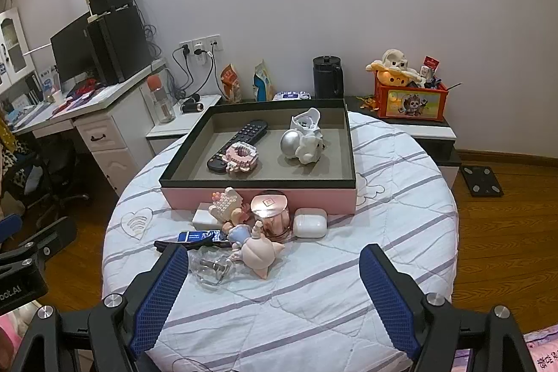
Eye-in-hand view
Input: A gripper starting at the camera moves straight at a fixed speed. Which of the black remote or the rose-gold jar takes more time to reach?
Output: the black remote
Input: Considering only the black remote and the rose-gold jar, is the rose-gold jar in the foreground or the background?
Output: the foreground
